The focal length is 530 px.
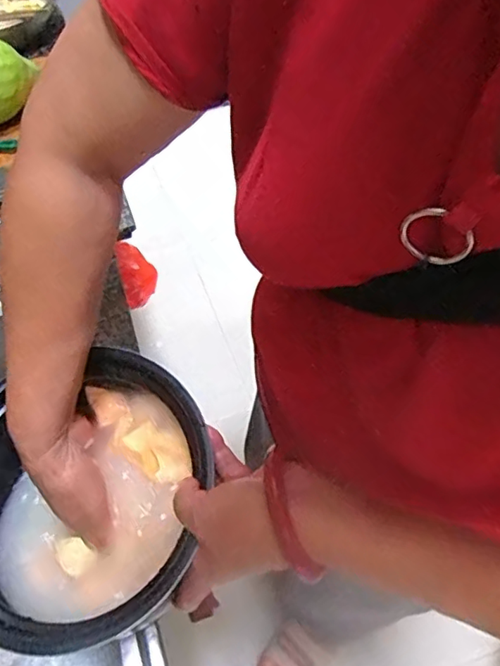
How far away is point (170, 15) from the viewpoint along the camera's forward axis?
228 mm

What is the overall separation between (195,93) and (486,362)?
0.181 meters

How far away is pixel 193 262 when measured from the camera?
148.0cm

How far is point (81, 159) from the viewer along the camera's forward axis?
0.965 feet

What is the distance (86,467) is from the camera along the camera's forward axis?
0.402 m

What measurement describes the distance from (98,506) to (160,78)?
0.310 metres

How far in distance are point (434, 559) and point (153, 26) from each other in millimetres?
297

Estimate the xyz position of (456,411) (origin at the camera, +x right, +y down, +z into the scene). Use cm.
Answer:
(7.8, 2.9, 22.4)

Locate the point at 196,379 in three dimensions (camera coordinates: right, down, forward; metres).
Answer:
(-0.158, 0.120, 1.474)

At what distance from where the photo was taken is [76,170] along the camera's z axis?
0.976 ft

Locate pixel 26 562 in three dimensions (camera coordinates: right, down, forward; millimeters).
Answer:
(-181, 182, 427)

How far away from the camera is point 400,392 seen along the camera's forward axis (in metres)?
0.245

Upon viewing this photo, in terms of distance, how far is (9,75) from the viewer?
0.681 metres

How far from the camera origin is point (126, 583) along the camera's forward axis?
398 millimetres

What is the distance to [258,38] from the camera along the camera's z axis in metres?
0.217

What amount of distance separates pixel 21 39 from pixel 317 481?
0.907m
